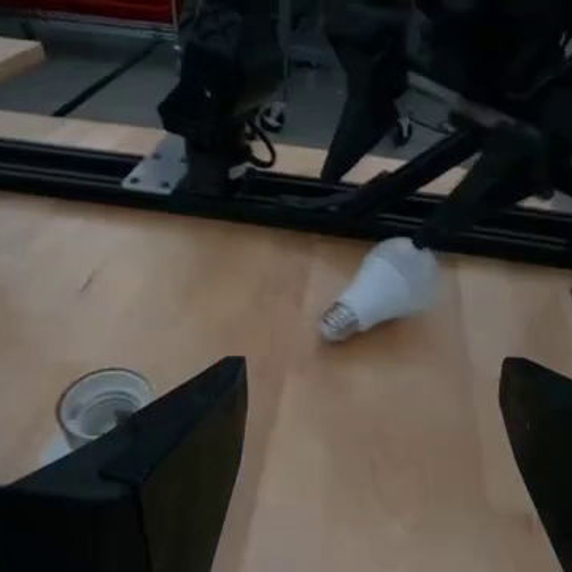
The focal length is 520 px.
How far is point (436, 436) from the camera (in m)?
0.328
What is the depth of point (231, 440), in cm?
9.4
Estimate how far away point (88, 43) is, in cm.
338.4
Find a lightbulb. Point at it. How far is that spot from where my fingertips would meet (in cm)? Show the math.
Where the fingertips would meet: pixel (372, 379), depth: about 11.0 cm
Lightbulb: pixel (378, 293), depth: about 37.5 cm
Forward = object depth - fingertip depth = 37.5 - 11.0 = 26.5 cm
Right of the fingertips: about 2.9 cm
Down from the fingertips: about -1.7 cm
Distance = sqrt(forward^2 + right^2 + down^2) = sqrt(26.5^2 + 2.9^2 + (-1.7)^2) = 26.7 cm
